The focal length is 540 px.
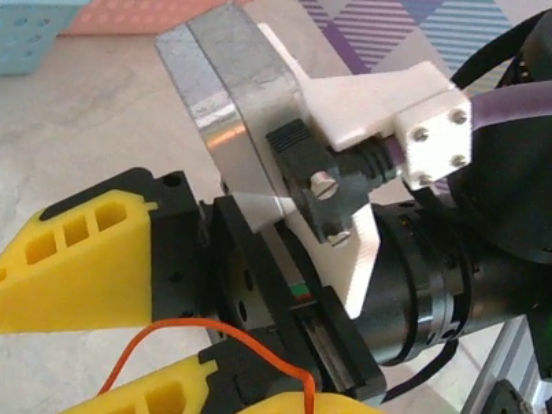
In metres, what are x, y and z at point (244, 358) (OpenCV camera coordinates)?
(-0.008, 0.038, 0.134)

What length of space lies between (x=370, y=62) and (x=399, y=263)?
60.1 centimetres

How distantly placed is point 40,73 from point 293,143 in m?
0.33

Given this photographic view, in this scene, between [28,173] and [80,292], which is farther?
[28,173]

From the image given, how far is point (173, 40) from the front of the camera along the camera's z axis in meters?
0.12

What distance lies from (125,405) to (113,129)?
292mm

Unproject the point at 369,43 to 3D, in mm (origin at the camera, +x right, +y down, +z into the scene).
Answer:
(125, -219, 721)

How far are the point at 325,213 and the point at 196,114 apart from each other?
0.107ft

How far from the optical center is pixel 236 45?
0.12 meters

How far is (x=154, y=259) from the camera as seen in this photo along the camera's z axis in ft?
0.59

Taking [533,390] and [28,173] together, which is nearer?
[28,173]

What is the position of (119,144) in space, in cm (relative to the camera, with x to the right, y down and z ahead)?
(-11.1, -4.4, 39.0)

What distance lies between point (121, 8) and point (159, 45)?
315mm

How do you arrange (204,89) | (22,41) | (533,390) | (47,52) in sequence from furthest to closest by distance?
(533,390) → (47,52) → (22,41) → (204,89)

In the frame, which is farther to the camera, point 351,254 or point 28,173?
point 28,173

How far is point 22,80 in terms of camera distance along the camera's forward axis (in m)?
0.37

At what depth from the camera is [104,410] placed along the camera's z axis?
132mm

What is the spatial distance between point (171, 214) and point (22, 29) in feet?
0.71

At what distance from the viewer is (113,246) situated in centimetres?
16.8

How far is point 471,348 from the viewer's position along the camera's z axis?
0.52 m

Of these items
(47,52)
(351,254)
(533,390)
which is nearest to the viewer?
(351,254)

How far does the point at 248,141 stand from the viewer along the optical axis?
0.11 meters

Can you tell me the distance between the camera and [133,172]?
183mm
